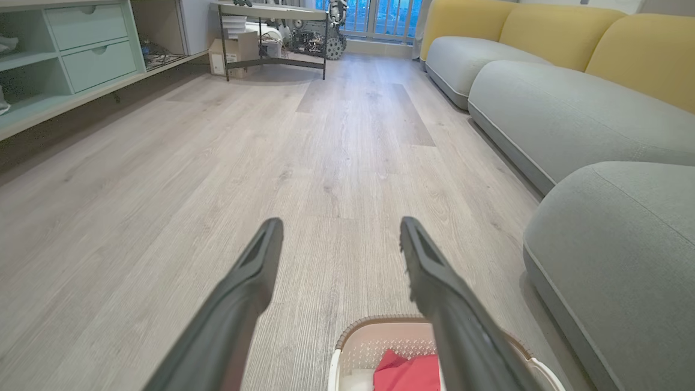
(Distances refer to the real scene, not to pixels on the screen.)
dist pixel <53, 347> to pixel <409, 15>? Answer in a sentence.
The distance from pixel <53, 347> to pixel <409, 15> is 412.3 cm.

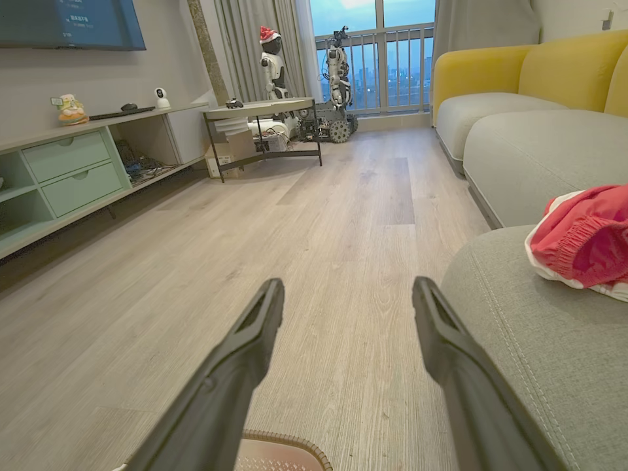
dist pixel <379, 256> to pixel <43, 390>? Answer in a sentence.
The distance from pixel <379, 256> to pixel <43, 390> is 101.3 cm.

